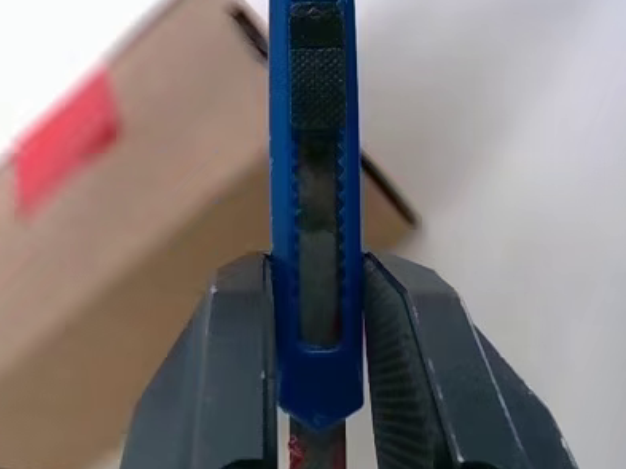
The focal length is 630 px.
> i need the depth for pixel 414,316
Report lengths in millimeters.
Its depth is about 74 millimeters.
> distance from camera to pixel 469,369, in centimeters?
About 6.8 centimeters.
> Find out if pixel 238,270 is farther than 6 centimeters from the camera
yes
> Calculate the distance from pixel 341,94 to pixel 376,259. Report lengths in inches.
Approximately 1.0 inches.
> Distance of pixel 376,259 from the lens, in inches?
Roughly 3.6 inches.
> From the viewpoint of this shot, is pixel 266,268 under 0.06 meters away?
no
